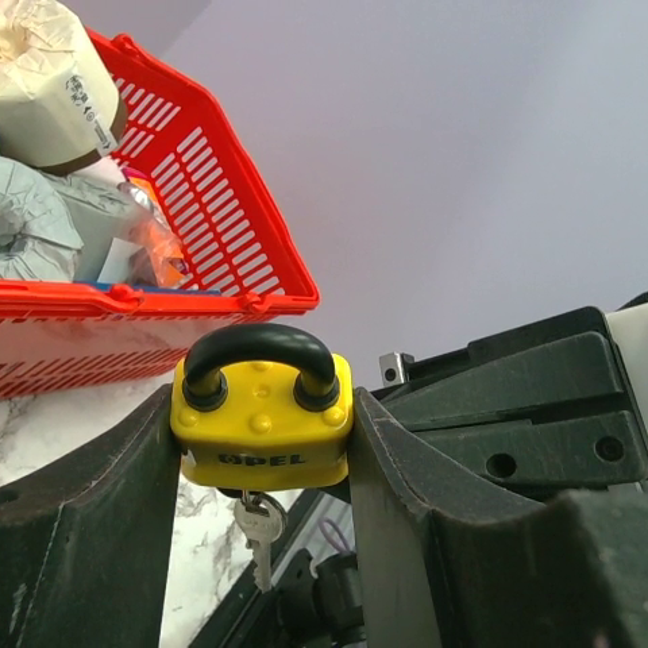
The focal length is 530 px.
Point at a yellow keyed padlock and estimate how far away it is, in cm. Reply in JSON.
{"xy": [262, 397], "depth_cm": 12.5}
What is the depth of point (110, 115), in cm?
48.1
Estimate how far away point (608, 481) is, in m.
0.162
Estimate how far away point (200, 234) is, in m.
0.665
